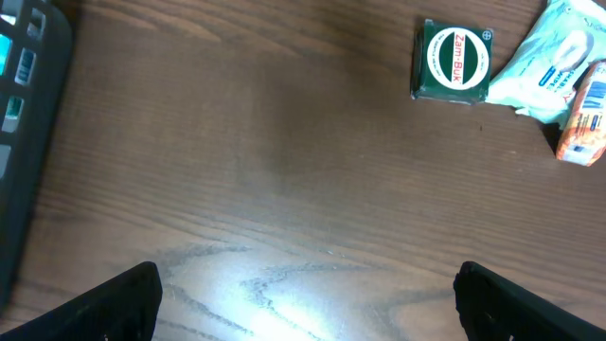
To push the teal packet at pixel 562,46 aside, should the gripper travel along the right or left part of the frame?
a) left
b) right
b) right
If I slice the image with a vertical cut through the gripper, which piece, left or right, would not contain the teal packet at pixel 562,46?
a) right
b) left
b) left
